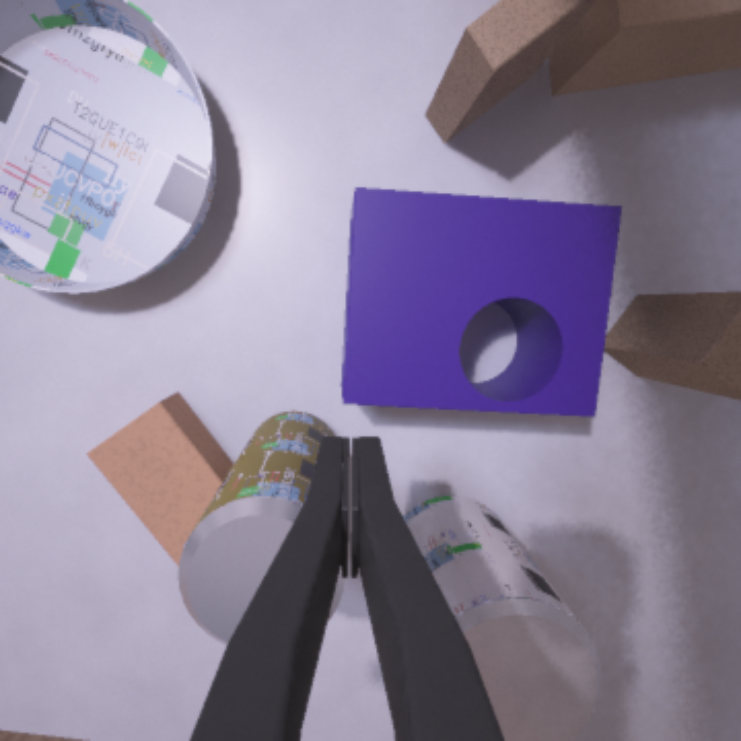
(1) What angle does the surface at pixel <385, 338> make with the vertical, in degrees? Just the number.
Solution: 90
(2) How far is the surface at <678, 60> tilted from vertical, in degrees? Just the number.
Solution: 0
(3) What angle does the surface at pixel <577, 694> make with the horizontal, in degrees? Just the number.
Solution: 0
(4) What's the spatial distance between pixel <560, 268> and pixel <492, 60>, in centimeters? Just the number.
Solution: 9
